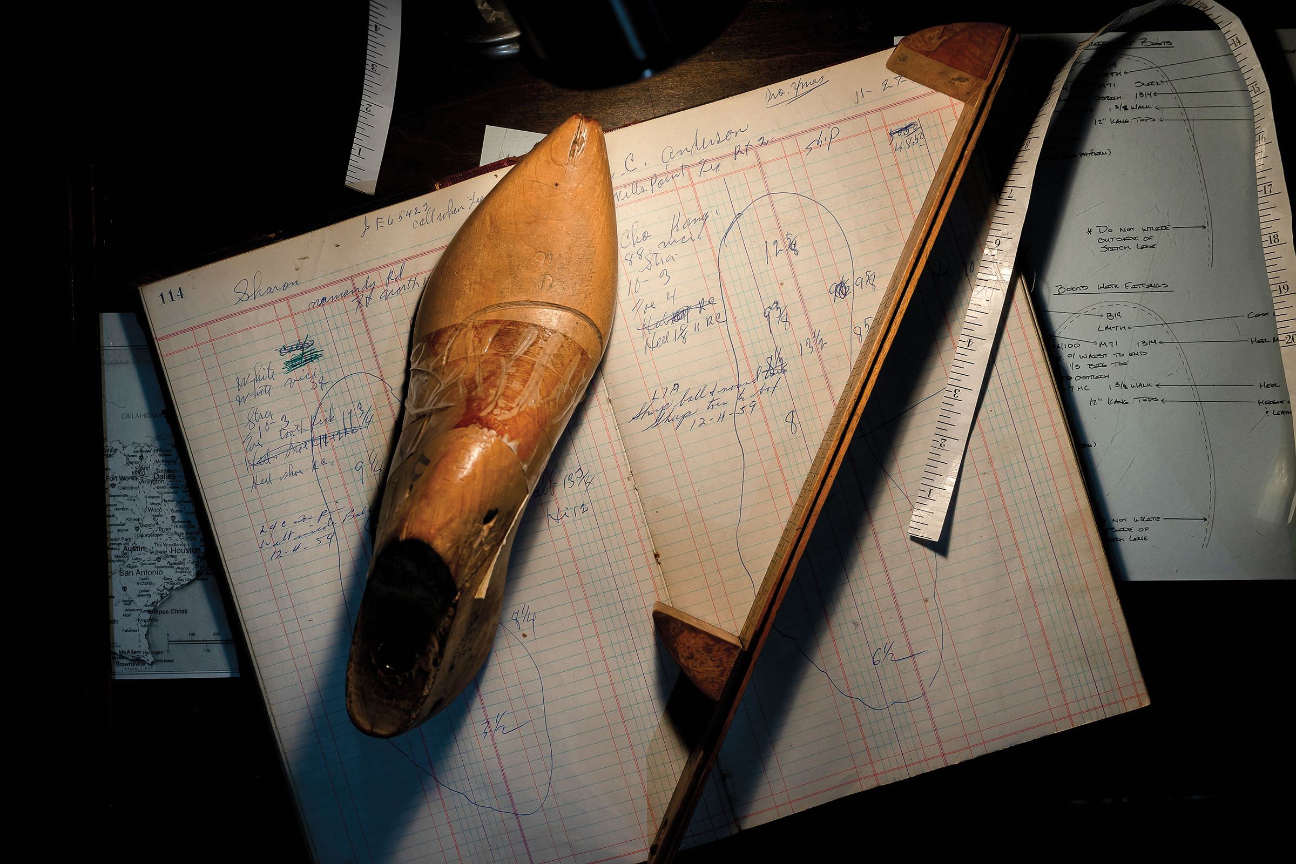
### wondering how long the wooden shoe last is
29.0 cm.

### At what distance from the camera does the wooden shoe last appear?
31.1 cm.

